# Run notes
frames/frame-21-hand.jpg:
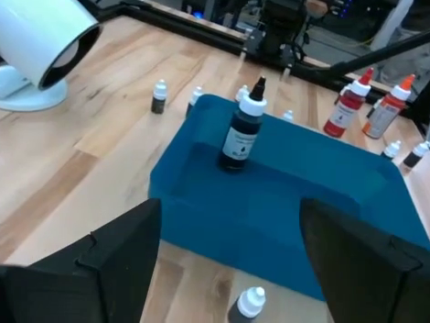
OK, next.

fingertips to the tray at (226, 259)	175 mm
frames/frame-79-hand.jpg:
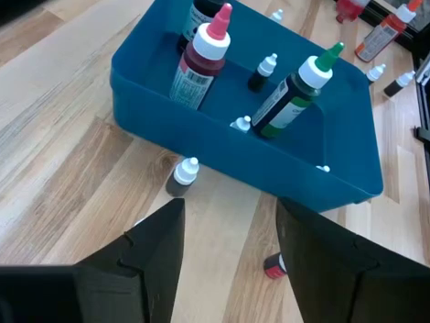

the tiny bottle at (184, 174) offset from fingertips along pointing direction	122 mm
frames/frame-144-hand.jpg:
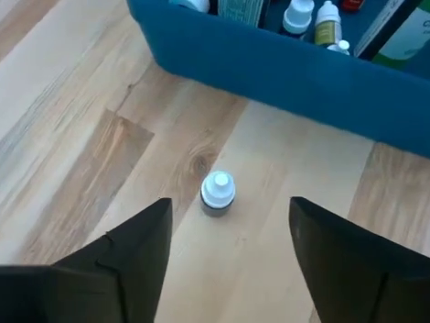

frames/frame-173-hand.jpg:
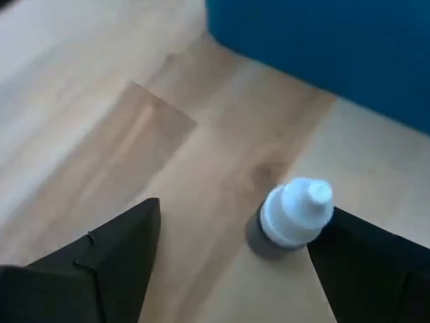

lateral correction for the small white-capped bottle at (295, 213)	right
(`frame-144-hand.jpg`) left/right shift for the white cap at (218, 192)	4 mm left
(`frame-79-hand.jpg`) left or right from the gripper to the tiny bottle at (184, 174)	left
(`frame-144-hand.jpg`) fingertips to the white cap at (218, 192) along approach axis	33 mm
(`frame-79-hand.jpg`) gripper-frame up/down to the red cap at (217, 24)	76 mm up
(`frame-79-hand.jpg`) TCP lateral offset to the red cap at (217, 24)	2 mm left
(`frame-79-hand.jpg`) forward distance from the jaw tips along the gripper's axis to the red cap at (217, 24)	146 mm
